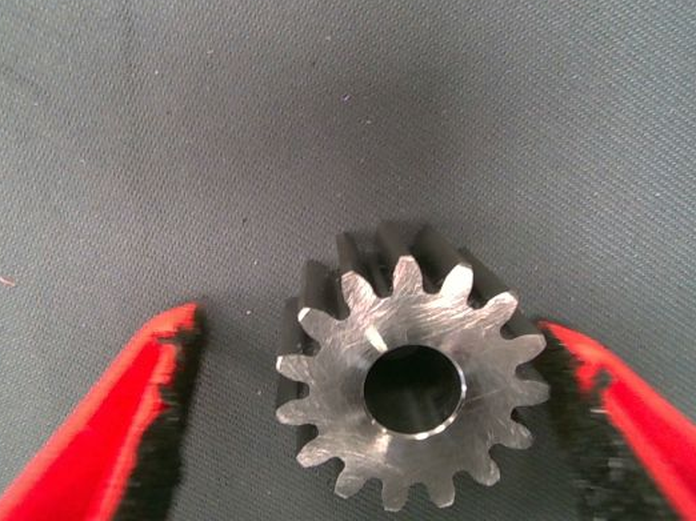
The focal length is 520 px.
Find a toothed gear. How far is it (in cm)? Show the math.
Location: (439, 320)
Endpoints: (303, 383), (543, 383)
Size in pixels = 543 - 303 = 240 px
True size ~ 3.5 cm
Distance from the camera = focal length * true size / size in pixels = 520 * 3.5 / 240 = 7.6 cm
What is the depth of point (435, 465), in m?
0.077
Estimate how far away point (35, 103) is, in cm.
9.2
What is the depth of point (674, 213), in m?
0.098
